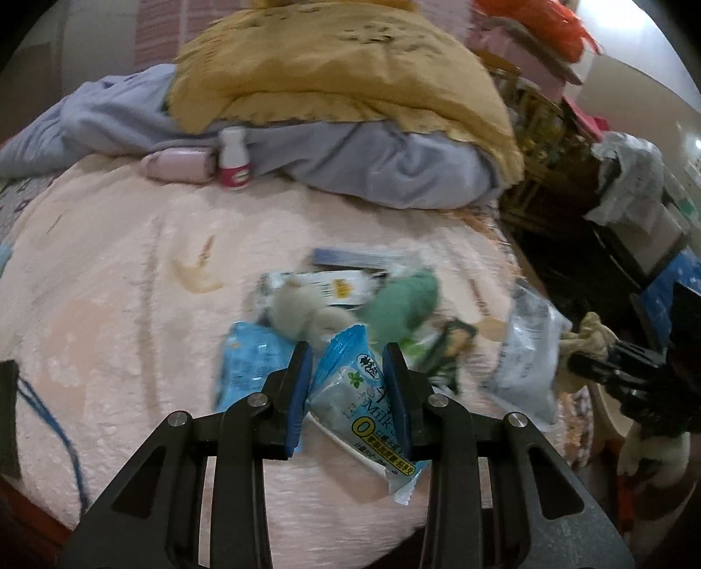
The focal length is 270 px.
(1) What's the spatial distance between the spot at (387, 216) and the spot at (268, 154) (cm)? Answer in JSON.
Solution: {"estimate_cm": 22.4}
(2) Am I right that the blue snack wrapper seen at (364, 403) is closer to the camera than the spot at (309, 265), or not? Answer in JSON.
Solution: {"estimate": true}
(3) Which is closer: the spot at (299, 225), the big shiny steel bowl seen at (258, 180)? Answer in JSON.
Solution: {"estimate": null}
(4) How far does the spot at (211, 430) lie from the point of view of this shot (cm)? Answer in JSON.
Solution: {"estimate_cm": 6.5}
